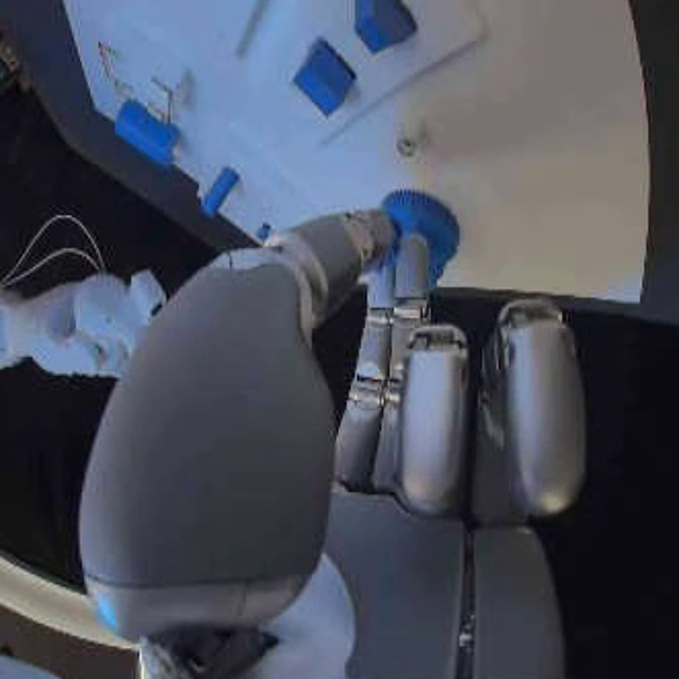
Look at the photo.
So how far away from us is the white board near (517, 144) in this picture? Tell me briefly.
Maybe 10.0 centimeters.
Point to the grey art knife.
There isn't a grey art knife in this view.
